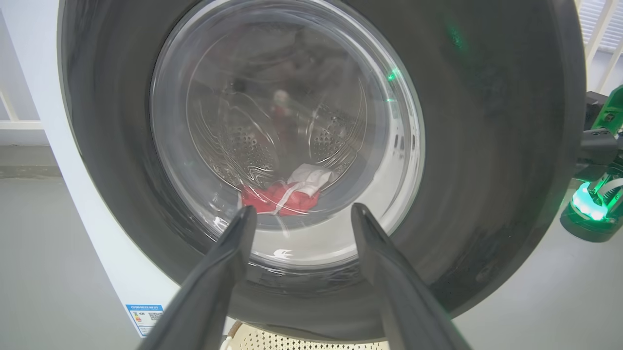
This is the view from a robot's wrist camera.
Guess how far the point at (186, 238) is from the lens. Roughly 13.0 inches.
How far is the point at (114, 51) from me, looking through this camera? Roughly 9.0 inches.
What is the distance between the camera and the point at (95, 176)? Roughly 10.4 inches.
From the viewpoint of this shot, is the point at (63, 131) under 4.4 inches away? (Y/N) N.
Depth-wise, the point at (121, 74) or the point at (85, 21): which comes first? The point at (85, 21).
